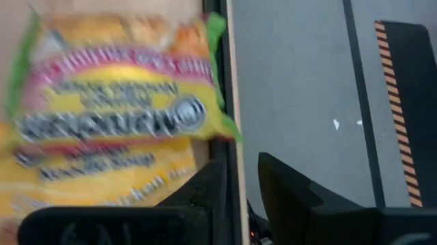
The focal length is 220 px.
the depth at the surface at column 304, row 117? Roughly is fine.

~1210 mm

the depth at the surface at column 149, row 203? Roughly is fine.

~145 mm

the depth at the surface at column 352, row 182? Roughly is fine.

~1225 mm

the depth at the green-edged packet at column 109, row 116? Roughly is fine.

~144 mm

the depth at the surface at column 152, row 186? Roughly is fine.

~144 mm

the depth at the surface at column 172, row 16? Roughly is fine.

~202 mm

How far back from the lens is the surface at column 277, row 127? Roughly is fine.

~1154 mm

